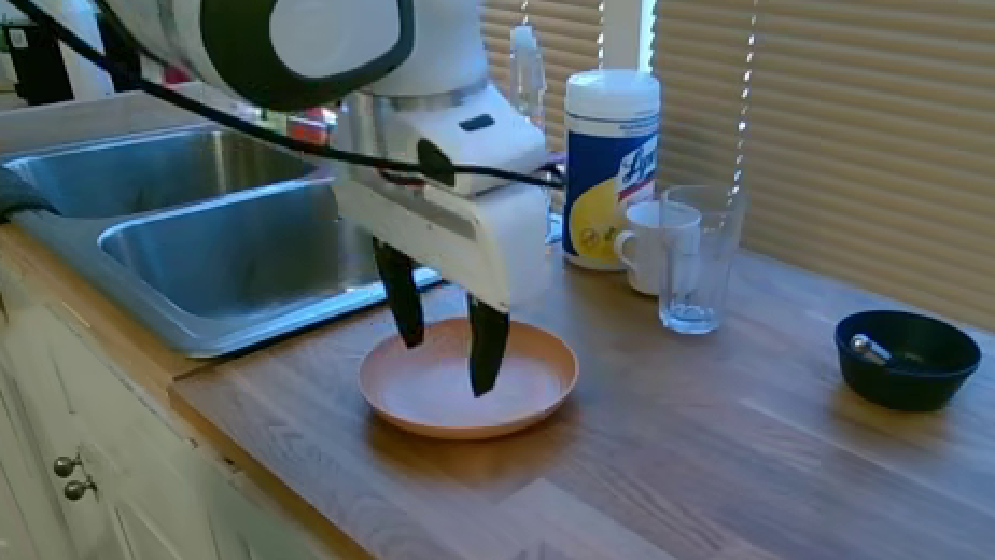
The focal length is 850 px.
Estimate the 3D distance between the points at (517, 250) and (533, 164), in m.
0.050
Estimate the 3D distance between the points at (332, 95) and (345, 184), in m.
0.180
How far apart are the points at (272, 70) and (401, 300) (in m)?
0.253
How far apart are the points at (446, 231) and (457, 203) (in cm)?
4.2
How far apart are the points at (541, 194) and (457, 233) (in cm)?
5.9
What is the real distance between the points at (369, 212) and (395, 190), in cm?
4.2
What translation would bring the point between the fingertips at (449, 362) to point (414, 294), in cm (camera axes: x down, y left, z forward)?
-5.2, 2.6, -0.1
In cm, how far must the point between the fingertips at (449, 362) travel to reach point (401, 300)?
5.9
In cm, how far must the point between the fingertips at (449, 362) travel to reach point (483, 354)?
6.7
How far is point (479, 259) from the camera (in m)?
0.518
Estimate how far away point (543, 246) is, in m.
0.512
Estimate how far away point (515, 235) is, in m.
0.495
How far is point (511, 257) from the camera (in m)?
0.498
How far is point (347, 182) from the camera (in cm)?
60.2
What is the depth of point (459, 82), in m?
0.484
